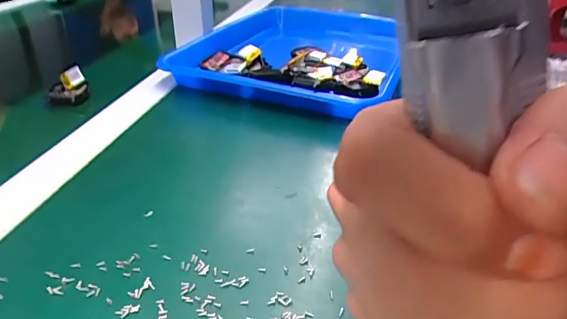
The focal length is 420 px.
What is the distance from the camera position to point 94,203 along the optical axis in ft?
0.945

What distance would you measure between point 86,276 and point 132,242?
32mm

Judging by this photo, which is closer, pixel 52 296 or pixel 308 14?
pixel 52 296

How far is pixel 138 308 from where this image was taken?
21.2cm

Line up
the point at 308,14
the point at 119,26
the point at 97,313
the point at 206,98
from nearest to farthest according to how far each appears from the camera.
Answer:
the point at 97,313
the point at 206,98
the point at 308,14
the point at 119,26

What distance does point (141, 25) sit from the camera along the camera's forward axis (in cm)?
226.3

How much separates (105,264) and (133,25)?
7.179 feet

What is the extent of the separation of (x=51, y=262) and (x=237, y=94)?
0.259 metres

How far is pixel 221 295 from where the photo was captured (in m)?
0.222

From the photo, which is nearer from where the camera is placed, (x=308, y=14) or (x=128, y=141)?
(x=128, y=141)

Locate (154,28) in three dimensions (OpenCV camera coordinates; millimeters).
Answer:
(-705, -717, 2289)

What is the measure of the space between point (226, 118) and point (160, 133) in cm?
7.5

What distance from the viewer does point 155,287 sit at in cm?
22.4

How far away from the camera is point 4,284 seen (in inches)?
8.71

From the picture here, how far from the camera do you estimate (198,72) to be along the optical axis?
435 millimetres

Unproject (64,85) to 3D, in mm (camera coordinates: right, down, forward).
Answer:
(-237, -80, 453)

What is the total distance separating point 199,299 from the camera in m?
0.218

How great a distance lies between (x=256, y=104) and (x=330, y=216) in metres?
0.196

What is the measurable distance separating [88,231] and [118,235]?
0.064 ft

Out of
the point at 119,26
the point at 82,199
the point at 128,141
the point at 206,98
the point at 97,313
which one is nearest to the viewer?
the point at 97,313

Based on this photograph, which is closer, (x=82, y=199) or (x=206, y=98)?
(x=82, y=199)

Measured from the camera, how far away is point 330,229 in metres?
0.268

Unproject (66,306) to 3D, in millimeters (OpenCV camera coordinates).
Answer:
(-110, 74, 212)
